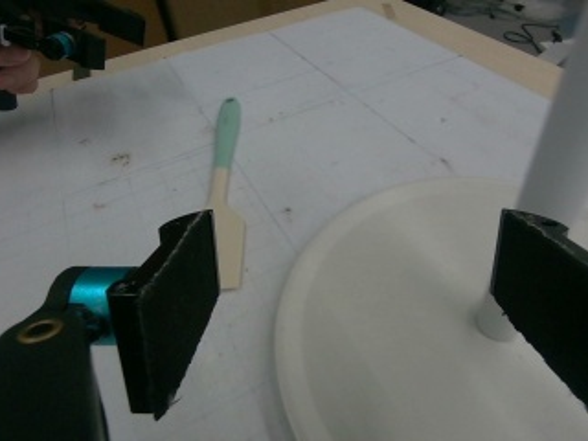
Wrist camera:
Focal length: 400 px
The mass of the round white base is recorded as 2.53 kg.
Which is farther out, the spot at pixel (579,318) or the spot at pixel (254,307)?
the spot at pixel (254,307)

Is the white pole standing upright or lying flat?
Standing upright

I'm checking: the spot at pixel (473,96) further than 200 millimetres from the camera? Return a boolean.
true

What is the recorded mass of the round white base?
The recorded mass of the round white base is 2.53 kg.

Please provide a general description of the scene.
A white work surface with faint lines and small stains holds a spatula with a green handle and a cream blade, next to a round white base from which a white pole extends. Two black gripper jaws appear in the foreground, one of them beside a shiny blue fitting. At the upper left, part of a hand is visible next to another black device.

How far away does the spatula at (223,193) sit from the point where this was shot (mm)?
280 millimetres

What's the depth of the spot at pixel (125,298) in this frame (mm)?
66 millimetres

